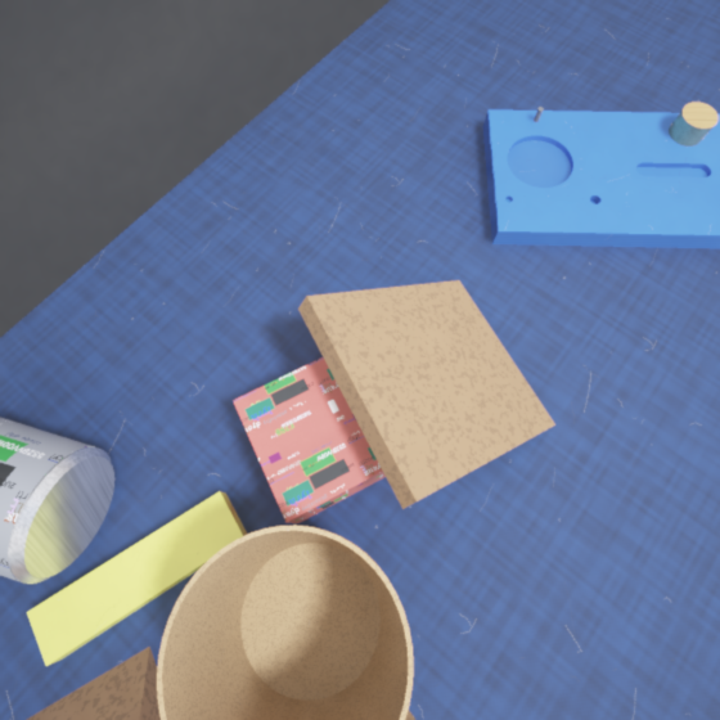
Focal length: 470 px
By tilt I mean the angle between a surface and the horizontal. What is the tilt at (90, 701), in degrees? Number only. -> 52
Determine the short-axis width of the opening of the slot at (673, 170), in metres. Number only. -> 0.013
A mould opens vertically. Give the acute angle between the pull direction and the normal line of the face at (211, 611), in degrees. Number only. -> 86
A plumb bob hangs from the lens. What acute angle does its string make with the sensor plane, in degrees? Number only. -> 70
